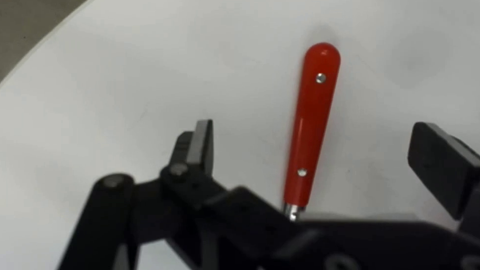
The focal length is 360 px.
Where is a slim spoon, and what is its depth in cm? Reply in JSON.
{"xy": [312, 124], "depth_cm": 18.2}
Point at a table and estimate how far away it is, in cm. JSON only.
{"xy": [202, 53], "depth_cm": 19.3}
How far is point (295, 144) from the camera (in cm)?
18.8
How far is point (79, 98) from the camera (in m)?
0.207
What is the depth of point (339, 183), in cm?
19.9
